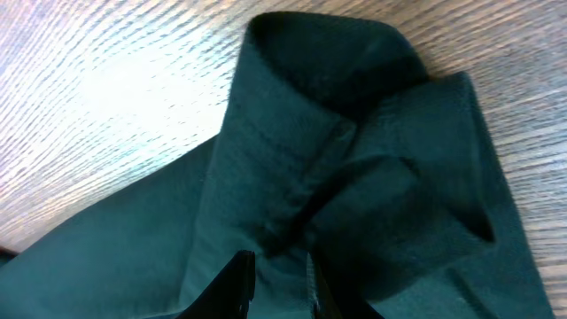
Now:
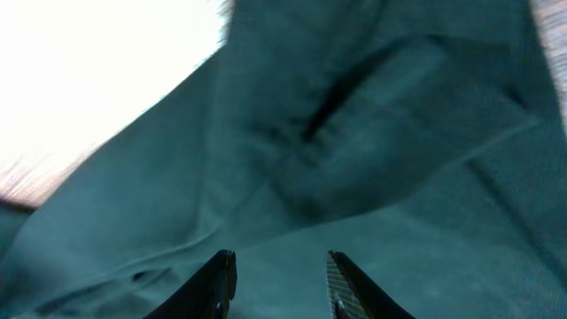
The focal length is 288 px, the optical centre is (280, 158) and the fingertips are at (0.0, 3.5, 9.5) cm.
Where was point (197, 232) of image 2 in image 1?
[179, 300]
